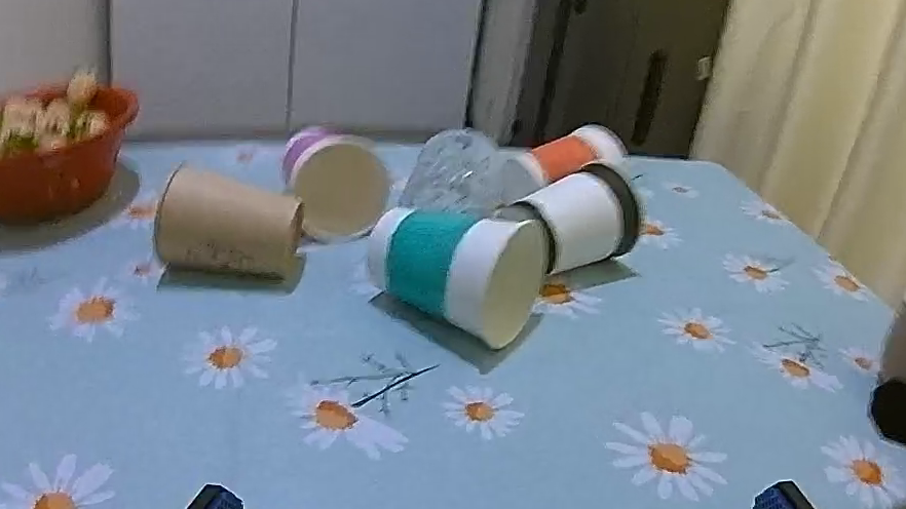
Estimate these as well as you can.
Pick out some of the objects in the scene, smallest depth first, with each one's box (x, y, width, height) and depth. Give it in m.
- teal and white cup: [368, 207, 182, 143]; 0.336 m
- brown paper cup: [154, 165, 149, 112]; 0.359 m
- orange and white cup: [281, 127, 109, 114]; 0.434 m
- orange and white cup: [500, 125, 127, 78]; 0.486 m

